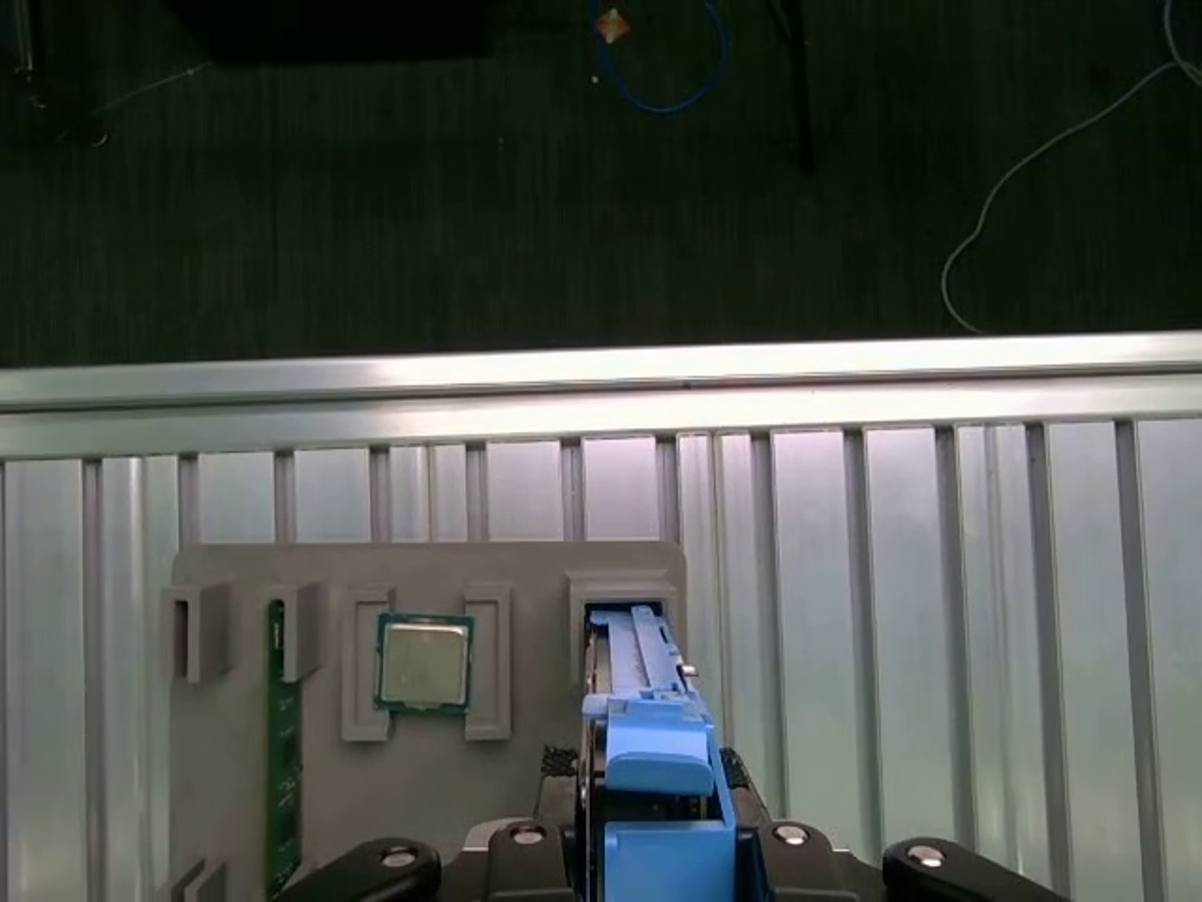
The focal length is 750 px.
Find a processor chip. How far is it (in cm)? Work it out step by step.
Pixel: (427, 664)
Edges: (422, 710), (425, 614)
Size in the image = √((425 − 422)² + (710 − 614)²) = 96 px
Real size ≈ 3.7 cm
Distance = focal length × real size / size in the image = 750 × 3.7 / 96 = 28.9 cm
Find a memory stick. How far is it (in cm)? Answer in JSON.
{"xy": [284, 752], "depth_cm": 28.0}
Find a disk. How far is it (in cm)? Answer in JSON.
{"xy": [658, 771], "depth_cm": 12.5}
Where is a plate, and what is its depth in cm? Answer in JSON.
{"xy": [508, 574], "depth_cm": 29.8}
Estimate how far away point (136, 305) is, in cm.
111.3
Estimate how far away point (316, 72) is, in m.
1.135
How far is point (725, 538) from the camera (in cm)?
31.1
